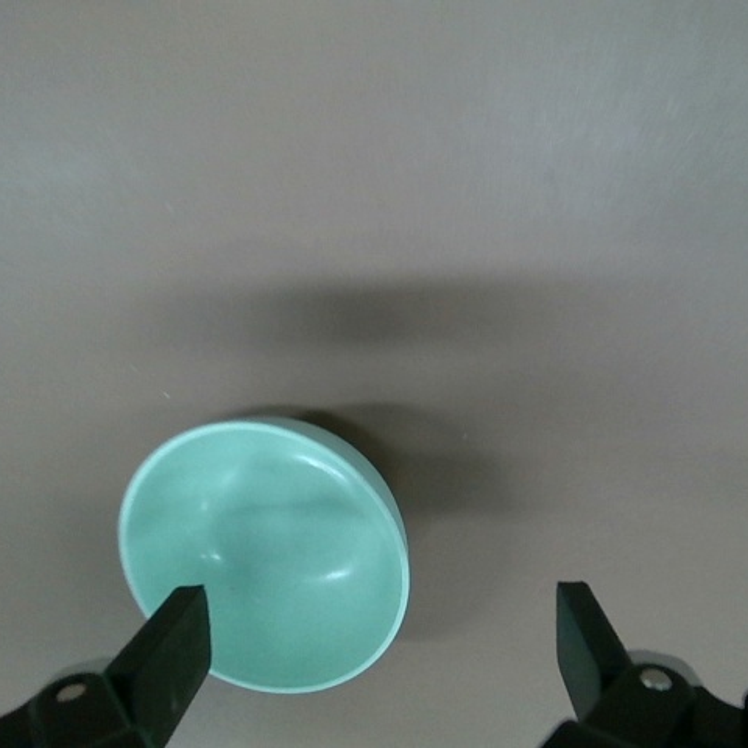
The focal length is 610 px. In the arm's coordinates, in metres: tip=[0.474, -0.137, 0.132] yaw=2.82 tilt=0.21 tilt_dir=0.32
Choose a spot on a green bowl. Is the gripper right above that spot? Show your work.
Green bowl: pixel (261, 510)
Where the gripper would land: (442, 437)
Offset right in the picture ≈ -0.092 m
Offset up in the picture ≈ -0.039 m
Picture right, in the arm's axes = (cos(yaw), sin(yaw)) = (cos(2.82), sin(2.82)) = (-0.949, 0.316)
Picture up, in the arm's axes = (-sin(yaw), cos(yaw)) = (-0.316, -0.949)
Move = offset right × picture right + offset up × picture up = -0.092 × (-0.949, 0.316) + (-0.039) × (-0.316, -0.949) = (0.100, 0.008) m
Target = tip + move = (0.474, -0.137) + (0.100, 0.008) = (0.574, -0.129) m
Length of the move = √(0.100² + 0.008²) = 0.100 m
Lined up (within 0.02 m)? 0.100 ≥ 0.02, so no
